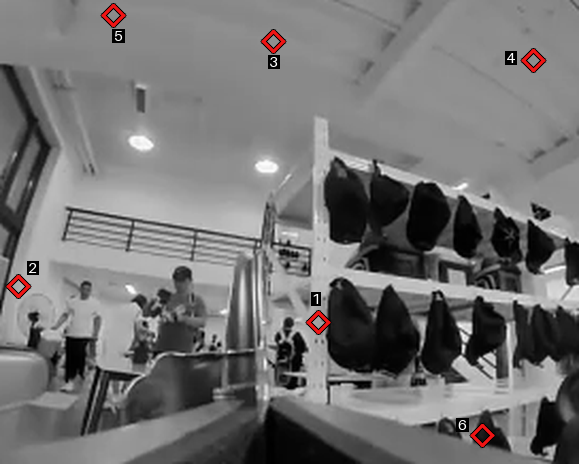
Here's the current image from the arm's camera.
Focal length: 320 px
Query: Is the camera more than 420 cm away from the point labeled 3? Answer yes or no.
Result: no
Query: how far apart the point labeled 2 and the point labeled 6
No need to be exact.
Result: 651 cm
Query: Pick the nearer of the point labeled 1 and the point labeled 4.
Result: the point labeled 1
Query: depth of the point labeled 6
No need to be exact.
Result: 92 cm
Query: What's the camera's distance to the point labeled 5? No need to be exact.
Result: 156 cm
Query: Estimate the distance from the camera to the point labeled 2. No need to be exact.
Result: 451 cm
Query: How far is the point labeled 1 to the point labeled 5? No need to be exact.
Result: 204 cm
